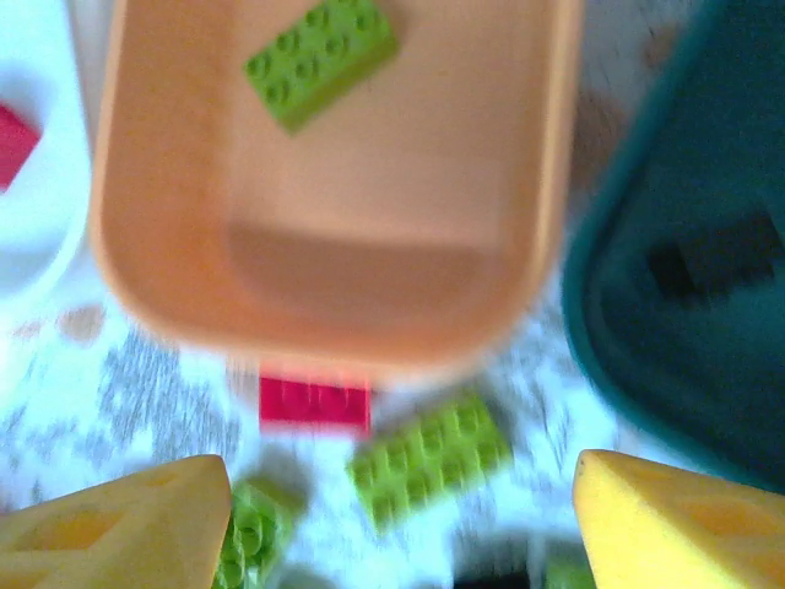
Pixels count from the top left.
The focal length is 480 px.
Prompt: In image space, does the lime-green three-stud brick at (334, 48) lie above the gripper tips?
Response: Yes.

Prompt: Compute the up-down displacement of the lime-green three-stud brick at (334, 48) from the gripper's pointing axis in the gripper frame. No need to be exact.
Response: A correction of 81 millimeters up.

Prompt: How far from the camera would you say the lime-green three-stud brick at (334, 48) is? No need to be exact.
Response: About 201 millimeters.

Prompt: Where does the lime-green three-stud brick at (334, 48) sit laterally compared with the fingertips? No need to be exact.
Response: For the lime-green three-stud brick at (334, 48): 26 millimeters to the left.

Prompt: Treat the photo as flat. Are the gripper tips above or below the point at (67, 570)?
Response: The gripper tips appear above the point at (67, 570) in the photo.

